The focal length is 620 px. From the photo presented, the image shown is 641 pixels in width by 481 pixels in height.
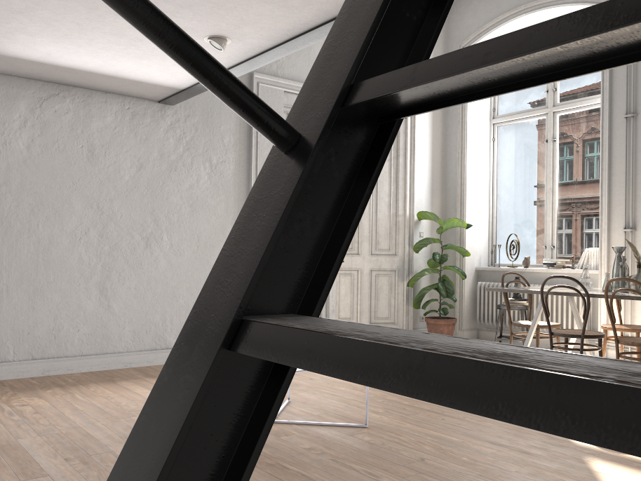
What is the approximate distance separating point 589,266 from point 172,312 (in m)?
4.53

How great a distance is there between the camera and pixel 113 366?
554 centimetres

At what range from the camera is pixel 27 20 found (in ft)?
12.8

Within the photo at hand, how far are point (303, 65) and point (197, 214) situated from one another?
211 cm

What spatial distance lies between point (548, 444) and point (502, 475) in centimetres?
65

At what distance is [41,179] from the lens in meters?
5.23

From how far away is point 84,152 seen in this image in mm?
5443

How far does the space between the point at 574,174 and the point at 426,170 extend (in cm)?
179

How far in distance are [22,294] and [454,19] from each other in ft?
20.4

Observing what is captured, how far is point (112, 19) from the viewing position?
3841mm

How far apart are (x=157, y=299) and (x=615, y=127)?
16.2ft

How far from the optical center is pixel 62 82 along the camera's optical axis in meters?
5.26

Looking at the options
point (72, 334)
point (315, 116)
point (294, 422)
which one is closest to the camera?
point (315, 116)

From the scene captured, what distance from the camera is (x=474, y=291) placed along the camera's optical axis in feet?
26.4

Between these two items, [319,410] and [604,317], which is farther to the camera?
[604,317]

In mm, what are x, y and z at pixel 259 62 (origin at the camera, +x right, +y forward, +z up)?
(-443, 4570, 1303)

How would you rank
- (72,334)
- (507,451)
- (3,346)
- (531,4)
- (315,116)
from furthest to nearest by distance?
(531,4), (72,334), (3,346), (507,451), (315,116)

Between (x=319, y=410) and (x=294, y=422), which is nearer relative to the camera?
(x=294, y=422)

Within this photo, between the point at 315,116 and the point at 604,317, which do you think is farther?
the point at 604,317

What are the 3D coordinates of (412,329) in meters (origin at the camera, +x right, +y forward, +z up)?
(1.15, 7.79, -1.12)

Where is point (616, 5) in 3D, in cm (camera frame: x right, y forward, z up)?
(18, 38, 14)

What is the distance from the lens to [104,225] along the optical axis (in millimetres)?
5535

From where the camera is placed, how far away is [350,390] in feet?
15.8
